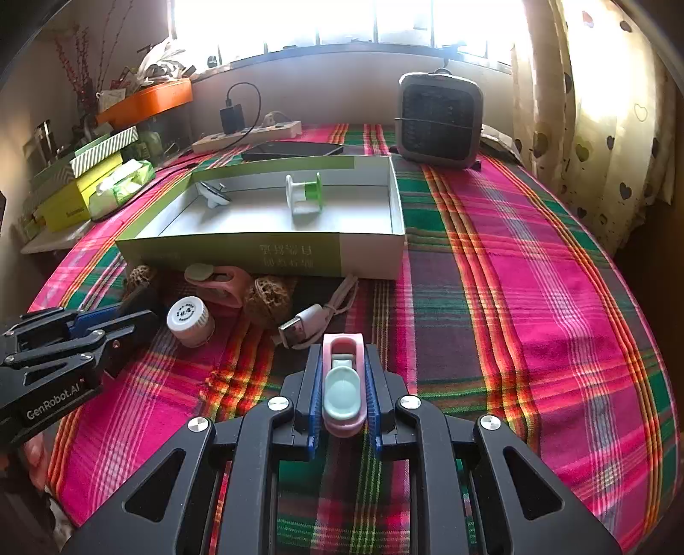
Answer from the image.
What's the range from the camera to the spot at (x=535, y=359), in centimeters? Round it. -> I'd estimate 12 cm.
What's the range from the camera to the spot at (x=249, y=245), in centimeters? Round it. -> Estimated at 16 cm.
How far into the scene is the spot at (x=344, y=314), counting from the camera, in centimeters? Round it. -> Roughly 15 cm.
In three-dimensional space, how far apart are the spot at (x=478, y=145) and the spot at (x=455, y=81), in centimeters? Round it. -> About 9 cm apart.
Please compare the spot at (x=478, y=145) and the spot at (x=269, y=349) and say which is nearer to the camera. -> Pretty sure it's the spot at (x=269, y=349).
